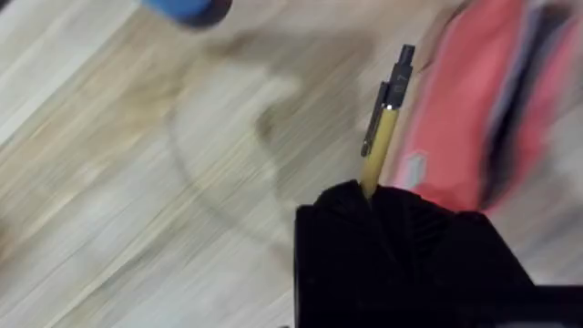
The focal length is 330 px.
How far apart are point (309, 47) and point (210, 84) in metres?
0.107

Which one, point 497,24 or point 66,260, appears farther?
point 66,260

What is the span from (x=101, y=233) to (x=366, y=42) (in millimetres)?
354

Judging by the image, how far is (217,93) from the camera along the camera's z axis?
1.132 feet

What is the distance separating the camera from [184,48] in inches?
13.23

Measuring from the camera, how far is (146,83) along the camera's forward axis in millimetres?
343

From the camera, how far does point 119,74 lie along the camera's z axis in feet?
1.120

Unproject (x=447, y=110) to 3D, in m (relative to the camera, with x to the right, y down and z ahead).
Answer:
(0.137, -0.049, 0.286)

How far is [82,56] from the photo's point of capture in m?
0.338

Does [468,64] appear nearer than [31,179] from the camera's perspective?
Yes

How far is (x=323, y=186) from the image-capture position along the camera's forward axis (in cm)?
36.4

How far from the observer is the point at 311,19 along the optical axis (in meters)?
0.330

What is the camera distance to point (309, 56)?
13.27 inches

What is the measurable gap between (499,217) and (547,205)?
54 mm

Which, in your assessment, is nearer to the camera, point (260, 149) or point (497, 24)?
point (497, 24)

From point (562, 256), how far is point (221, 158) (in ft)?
1.328

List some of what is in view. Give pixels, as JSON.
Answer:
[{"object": "yellow pen", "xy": [381, 145]}]

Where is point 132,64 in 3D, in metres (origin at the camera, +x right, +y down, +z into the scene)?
(-0.160, -0.105, 0.339)
